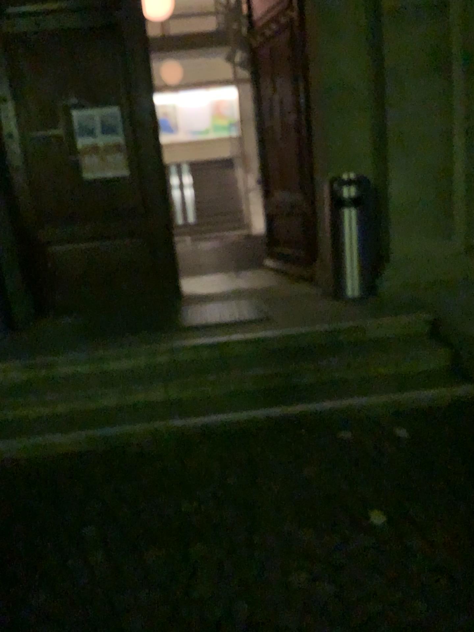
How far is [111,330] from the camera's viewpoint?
14.9 ft

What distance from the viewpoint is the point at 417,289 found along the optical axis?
15.0 ft

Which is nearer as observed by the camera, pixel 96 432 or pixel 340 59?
pixel 96 432

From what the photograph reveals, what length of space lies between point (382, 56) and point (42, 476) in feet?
13.4

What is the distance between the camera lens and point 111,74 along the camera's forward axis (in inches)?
193

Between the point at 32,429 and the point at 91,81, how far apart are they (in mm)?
3214

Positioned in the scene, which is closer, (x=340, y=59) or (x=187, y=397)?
(x=187, y=397)

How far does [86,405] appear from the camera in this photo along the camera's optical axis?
360 cm

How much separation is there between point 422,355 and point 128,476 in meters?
2.13

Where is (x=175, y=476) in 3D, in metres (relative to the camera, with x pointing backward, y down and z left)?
(-2.93, 0.92, 0.33)

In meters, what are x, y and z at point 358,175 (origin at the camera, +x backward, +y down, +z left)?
(-4.79, -1.20, -1.09)

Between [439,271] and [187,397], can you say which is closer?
[187,397]

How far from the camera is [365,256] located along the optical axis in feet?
15.1

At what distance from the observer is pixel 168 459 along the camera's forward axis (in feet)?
10.2

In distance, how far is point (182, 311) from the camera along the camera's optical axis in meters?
4.75

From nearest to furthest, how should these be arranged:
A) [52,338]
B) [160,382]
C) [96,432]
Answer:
[96,432], [160,382], [52,338]

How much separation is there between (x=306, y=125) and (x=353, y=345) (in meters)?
2.21

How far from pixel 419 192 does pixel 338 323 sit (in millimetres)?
1404

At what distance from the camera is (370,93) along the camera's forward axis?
468cm

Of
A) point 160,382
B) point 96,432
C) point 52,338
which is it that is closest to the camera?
point 96,432

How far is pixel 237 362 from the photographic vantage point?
3881 mm

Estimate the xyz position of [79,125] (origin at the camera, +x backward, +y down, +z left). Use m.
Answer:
(-4.97, -1.70, 1.46)

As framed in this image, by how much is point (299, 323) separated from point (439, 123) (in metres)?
2.07
